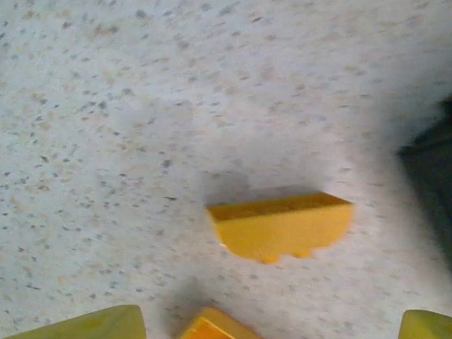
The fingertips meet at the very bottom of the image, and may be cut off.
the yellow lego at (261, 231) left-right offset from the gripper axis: Left: 0.5 cm
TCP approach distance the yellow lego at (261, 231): 6.4 cm
